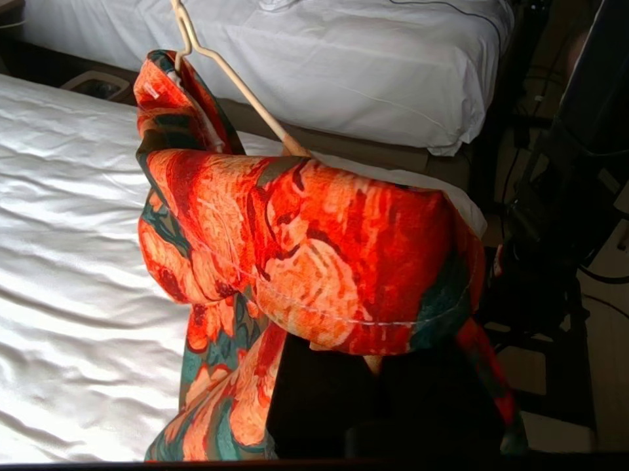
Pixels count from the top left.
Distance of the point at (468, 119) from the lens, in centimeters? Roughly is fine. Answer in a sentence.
Its depth is about 110 centimetres.
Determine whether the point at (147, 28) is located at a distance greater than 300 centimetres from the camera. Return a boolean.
false
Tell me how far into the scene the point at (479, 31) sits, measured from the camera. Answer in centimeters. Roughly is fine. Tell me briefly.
Approximately 105 centimetres.
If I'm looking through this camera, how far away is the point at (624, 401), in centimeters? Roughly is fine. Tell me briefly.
Looks like 104 centimetres.
